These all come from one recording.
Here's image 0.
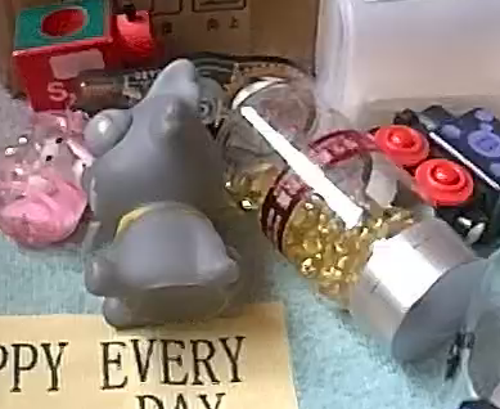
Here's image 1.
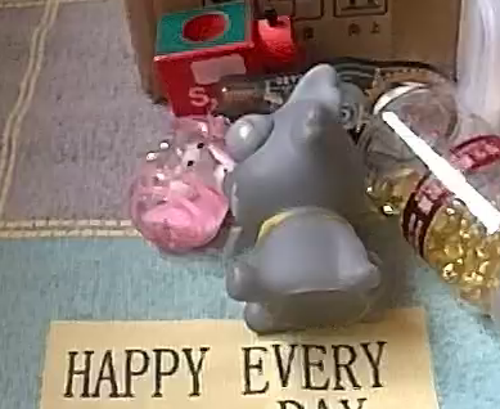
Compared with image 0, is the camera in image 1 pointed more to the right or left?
Left
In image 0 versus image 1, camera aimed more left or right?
Right
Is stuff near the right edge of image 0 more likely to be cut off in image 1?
Yes
